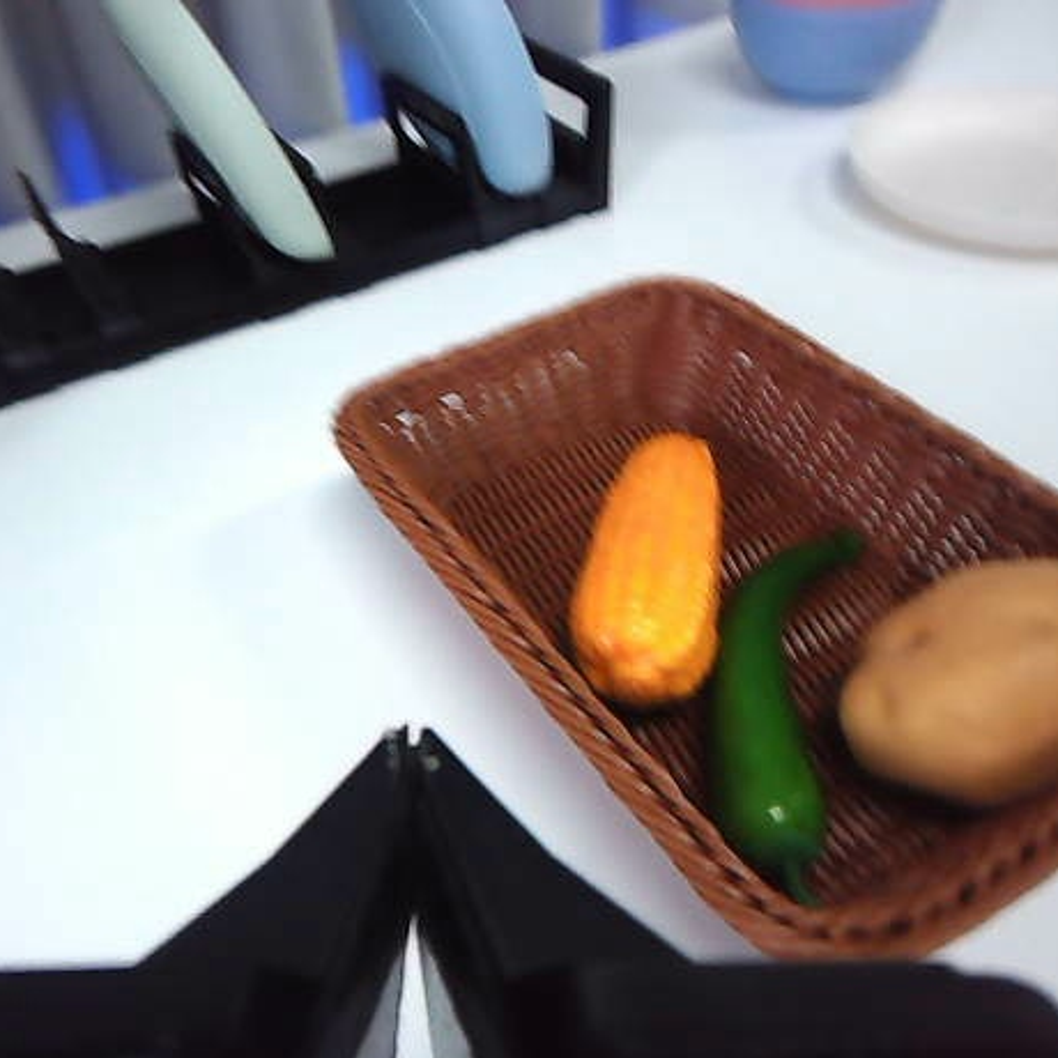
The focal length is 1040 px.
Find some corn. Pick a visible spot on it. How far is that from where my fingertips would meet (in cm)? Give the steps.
Where the fingertips would meet: pixel (409, 764), depth ≈ 13.3 cm
Corn: pixel (647, 603), depth ≈ 33.7 cm
Ahead = object depth - fingertip depth = 33.7 - 13.3 = 20.4 cm
Right of the fingertips ≈ 7.7 cm
Down from the fingertips ≈ -1.1 cm
Straight-line distance = √(ahead² + right² + down²) = √(20.4² + 7.7² + (-1.1)²) = 21.8 cm
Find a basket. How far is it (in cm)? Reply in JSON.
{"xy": [493, 447], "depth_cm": 47.6}
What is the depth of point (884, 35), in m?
0.717
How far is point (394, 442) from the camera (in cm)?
45.1
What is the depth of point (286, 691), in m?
0.413
